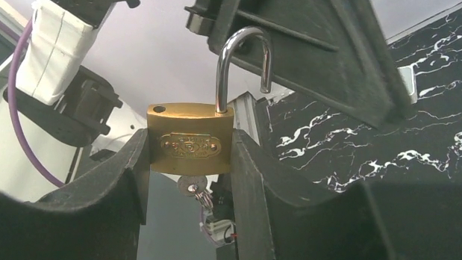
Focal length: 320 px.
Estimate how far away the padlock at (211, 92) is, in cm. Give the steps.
True size ≈ 7.0 cm
Edges: (171, 173), (245, 28)
Size in the image = √((245 - 171)² + (173 - 28)²) = 163 px
Distance from the camera = focal length · true size / size in the image = 320 · 7.0 / 163 = 13.7 cm
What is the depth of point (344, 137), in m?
0.588
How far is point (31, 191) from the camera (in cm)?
221.8
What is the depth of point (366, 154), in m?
0.543
